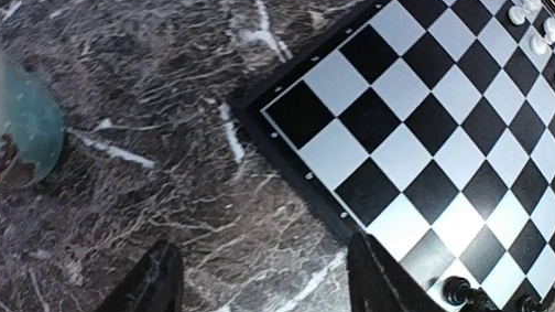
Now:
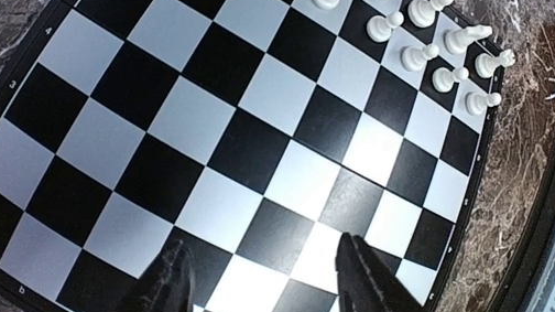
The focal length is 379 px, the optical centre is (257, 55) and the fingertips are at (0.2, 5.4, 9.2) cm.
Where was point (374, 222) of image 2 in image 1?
[538, 206]
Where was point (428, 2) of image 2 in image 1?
out of view
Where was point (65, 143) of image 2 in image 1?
[378, 81]
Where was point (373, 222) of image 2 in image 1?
[538, 206]
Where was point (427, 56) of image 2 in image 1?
out of view
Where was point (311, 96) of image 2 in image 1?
[521, 105]
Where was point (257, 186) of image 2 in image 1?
[483, 149]
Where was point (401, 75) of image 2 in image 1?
out of view
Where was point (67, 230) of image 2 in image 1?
[363, 140]
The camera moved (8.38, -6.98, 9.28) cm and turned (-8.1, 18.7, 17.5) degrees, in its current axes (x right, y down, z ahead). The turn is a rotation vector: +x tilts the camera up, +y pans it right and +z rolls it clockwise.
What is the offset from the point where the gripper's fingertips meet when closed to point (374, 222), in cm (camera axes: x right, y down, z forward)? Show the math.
In image 1: (538, 206)
Lens distortion: large, but it mostly cancels out here
With the camera's turn undone = (538, 206) rotated by (8.1, -18.7, -17.5) degrees = (393, 72)
Shift in y = 72 - 222 = -150 px
Pixels from centre = 72 - 55 = 17 px
Depth = (focal length * move down - pixels from centre * move ahead) / shift = (379 * (-6.98) - 17 * 9.28) / (-150) = (-2645.42 - 157.76) / (-150) = -2803.18 / (-150) = 18.7 cm
Right of the camera: about 6.5 cm
Down from the camera: about 9.2 cm
Offset = (right, down, depth) - fingertips = (6.5, 9.2, 18.7) - (0.2, 5.4, 9.2) = (6.3, 3.8, 9.5) cm
Between the fingers? no
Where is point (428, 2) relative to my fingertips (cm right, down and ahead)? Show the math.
In image 1: out of view, so can't triangulate
Estimated depth: about 22.3 cm
Right of the camera: about 11.0 cm
Down from the camera: about -3.3 cm
Offset = (right, down, depth) - fingertips = (11.0, -3.3, 22.3) - (0.2, 5.4, 9.2) = (10.8, -8.7, 13.1) cm
Between the fingers? no
